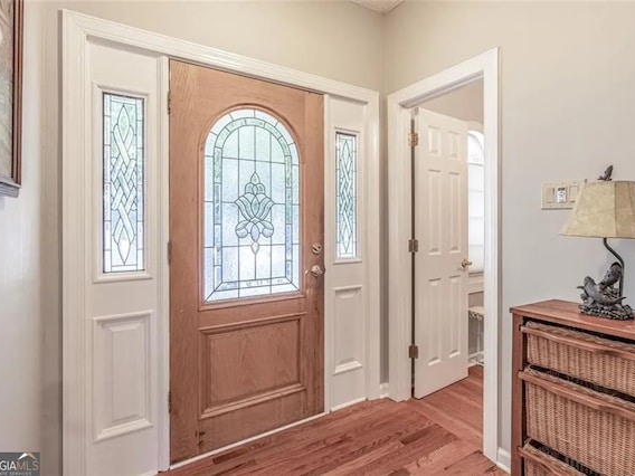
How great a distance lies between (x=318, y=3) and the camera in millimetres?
2286

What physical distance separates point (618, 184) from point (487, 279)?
773 mm

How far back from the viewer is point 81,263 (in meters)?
1.64

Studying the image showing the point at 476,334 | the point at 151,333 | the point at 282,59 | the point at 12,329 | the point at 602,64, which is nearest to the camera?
the point at 12,329

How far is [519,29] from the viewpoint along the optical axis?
5.78ft

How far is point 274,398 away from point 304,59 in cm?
207

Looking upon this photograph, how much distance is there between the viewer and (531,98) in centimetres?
172

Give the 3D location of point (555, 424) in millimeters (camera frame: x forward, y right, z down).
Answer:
(1394, 931, 730)

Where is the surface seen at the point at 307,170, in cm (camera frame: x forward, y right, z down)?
(223, -6, -42)

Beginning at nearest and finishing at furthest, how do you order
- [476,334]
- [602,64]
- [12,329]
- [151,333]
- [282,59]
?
[12,329] → [602,64] → [151,333] → [282,59] → [476,334]

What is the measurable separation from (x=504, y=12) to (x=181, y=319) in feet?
7.49

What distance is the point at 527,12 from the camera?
5.68 ft

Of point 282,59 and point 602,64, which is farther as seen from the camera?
point 282,59

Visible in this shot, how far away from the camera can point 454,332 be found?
9.13 ft

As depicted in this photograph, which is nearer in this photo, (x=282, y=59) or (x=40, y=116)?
(x=40, y=116)

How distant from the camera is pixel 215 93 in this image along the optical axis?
195 cm

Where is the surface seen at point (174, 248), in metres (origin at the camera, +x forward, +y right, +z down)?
(1.85, -0.72, 0.05)

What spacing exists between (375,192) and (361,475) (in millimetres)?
1658

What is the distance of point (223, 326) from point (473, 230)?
2.40 m

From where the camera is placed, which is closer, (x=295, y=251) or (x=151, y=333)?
(x=151, y=333)

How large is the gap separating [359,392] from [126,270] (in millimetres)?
1679

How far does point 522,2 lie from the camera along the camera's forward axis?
175 centimetres

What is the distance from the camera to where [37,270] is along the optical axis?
1.52 m
